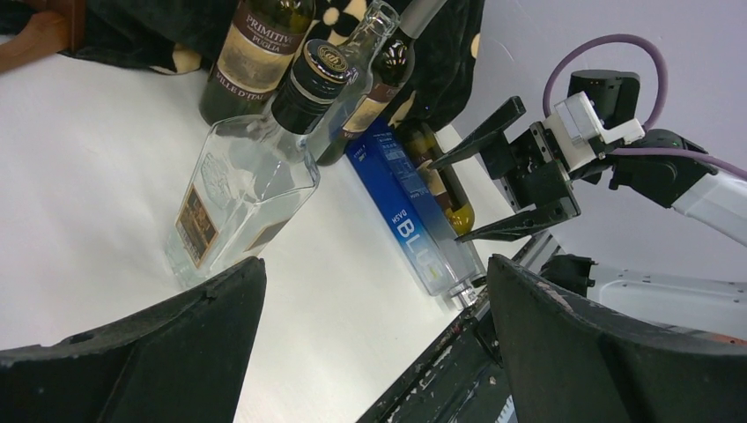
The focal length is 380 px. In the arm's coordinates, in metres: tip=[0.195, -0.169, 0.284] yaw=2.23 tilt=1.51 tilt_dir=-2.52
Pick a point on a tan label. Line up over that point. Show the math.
Tan label: pixel (270, 229)
Where the gripper would land: (208, 387)
Offset right in the image ≈ -0.004 m
Offset up in the image ≈ 0.096 m
Image right, in the arm's axes = (cos(yaw), sin(yaw)) = (cos(2.23), sin(2.23)) = (-0.612, 0.790)
Image up, in the arm's axes = (-sin(yaw), cos(yaw)) = (-0.790, -0.612)
Move = offset right * image right + offset up * image up = -0.004 * (-0.612, 0.790) + 0.096 * (-0.790, -0.612) = (-0.073, -0.062) m
New position = tip + move = (0.195, -0.169) + (-0.073, -0.062) = (0.122, -0.231) m
Length of the move = sqrt((-0.073)^2 + (-0.062)^2) = 0.096 m
Lined up before the move (within 0.02 m)? 0.096 >= 0.02, so no
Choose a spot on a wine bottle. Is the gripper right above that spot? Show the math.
Wine bottle: pixel (270, 22)
Where the gripper would land: (208, 387)
Offset right in the image ≈ -0.054 m (measured parallel to the ground, though from here the point appears right of the landing spot)
Offset up in the image ≈ 0.291 m
Image right, in the arm's axes = (cos(yaw), sin(yaw)) = (cos(2.23), sin(2.23)) = (-0.612, 0.790)
Image up, in the arm's axes = (-sin(yaw), cos(yaw)) = (-0.790, -0.612)
Move = offset right * image right + offset up * image up = -0.054 * (-0.612, 0.790) + 0.291 * (-0.790, -0.612) = (-0.197, -0.221) m
New position = tip + move = (0.195, -0.169) + (-0.197, -0.221) = (-0.002, -0.390) m
Length of the move = sqrt((-0.197)^2 + (-0.221)^2) = 0.296 m
Lined up (within 0.02 m)? 0.296 >= 0.02, so no
